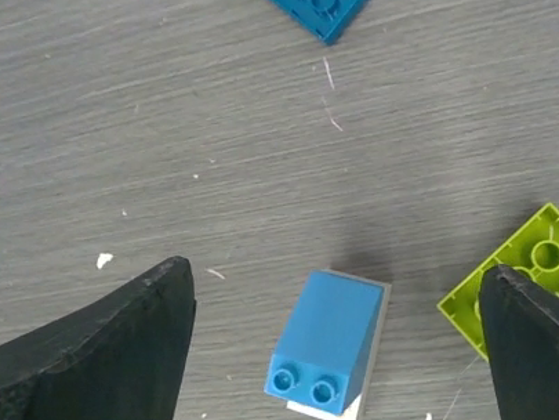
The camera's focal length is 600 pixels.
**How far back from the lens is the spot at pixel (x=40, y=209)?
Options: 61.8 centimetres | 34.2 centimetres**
34.2 centimetres

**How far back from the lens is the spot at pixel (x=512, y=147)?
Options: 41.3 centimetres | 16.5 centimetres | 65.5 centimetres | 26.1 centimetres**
26.1 centimetres

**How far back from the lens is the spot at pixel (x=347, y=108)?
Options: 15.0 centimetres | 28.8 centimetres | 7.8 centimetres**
28.8 centimetres

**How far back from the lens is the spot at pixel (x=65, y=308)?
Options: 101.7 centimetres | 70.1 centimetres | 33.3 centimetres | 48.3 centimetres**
33.3 centimetres

